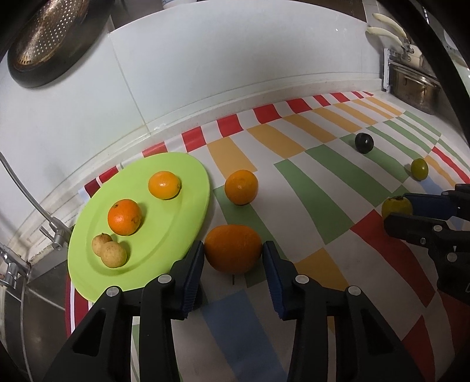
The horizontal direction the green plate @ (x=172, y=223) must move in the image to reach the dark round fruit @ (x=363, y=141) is right.
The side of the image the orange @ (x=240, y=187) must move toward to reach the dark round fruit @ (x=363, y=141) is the right.
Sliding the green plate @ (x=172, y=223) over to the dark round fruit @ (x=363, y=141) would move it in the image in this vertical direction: up.
